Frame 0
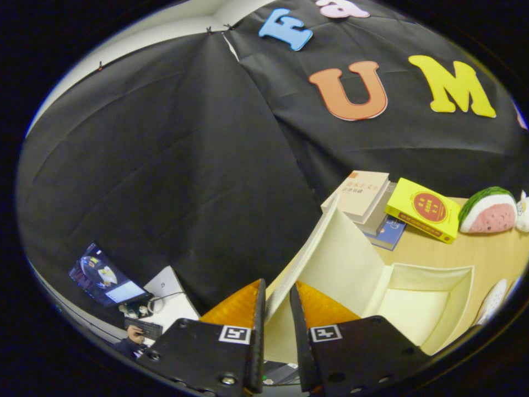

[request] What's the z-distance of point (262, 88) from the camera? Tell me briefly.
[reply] Approximately 28.4 inches.
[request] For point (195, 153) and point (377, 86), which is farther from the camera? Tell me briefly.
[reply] Point (195, 153) lies farther out.
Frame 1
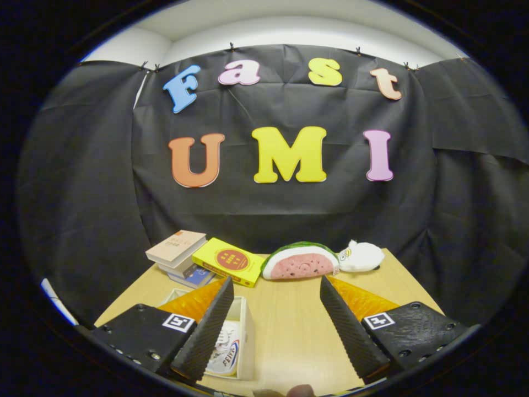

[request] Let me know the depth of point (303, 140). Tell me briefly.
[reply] I'd estimate 31.5 inches.
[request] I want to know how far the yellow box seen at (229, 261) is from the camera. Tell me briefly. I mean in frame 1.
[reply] Roughly 25.1 inches from the viewpoint.
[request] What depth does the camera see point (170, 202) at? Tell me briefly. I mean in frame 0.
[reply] It's roughly 26.5 inches from the lens.
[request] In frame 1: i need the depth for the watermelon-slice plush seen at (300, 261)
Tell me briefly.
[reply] It's roughly 23.1 inches from the lens.
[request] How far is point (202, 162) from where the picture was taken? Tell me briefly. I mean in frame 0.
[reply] That's 27.7 inches.
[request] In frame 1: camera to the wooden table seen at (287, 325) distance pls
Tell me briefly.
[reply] The depth is 14.7 inches.
